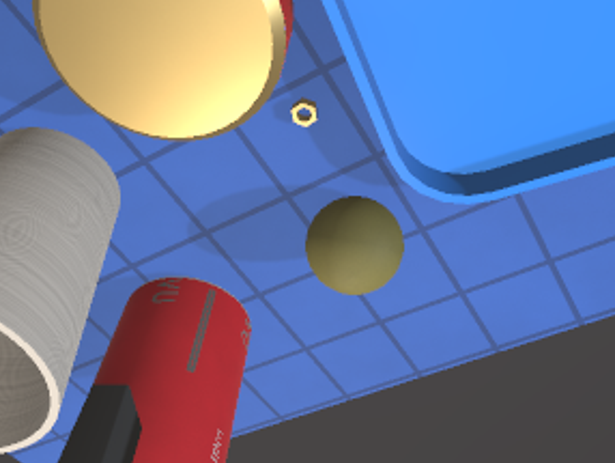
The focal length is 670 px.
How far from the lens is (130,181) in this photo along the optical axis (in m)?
0.304

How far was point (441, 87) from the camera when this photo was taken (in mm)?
259

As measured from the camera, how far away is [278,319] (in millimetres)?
353

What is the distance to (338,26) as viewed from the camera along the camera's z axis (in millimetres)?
231

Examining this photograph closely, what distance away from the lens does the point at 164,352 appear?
29.6 cm

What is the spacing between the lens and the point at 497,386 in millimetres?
1405

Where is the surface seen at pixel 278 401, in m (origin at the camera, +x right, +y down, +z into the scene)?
(-0.017, 0.100, 0.397)

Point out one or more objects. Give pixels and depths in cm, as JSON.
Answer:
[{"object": "ball", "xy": [353, 246], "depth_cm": 26.8}, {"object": "nut", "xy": [299, 117], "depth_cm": 27.3}, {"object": "can", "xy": [164, 9], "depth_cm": 21.6}]

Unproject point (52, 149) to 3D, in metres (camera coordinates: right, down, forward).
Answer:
(-0.104, -0.034, 0.278)

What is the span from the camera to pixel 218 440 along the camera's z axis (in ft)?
0.937

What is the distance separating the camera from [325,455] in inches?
63.31
